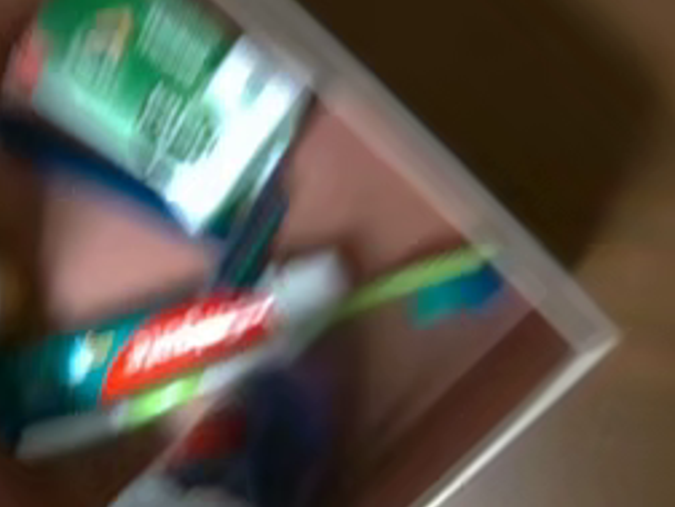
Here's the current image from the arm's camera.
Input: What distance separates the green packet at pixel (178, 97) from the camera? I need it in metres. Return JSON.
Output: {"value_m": 0.272}
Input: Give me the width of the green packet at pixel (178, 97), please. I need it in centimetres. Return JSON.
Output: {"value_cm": 5.8}
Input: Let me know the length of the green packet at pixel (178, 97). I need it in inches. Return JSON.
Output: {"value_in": 3.6}
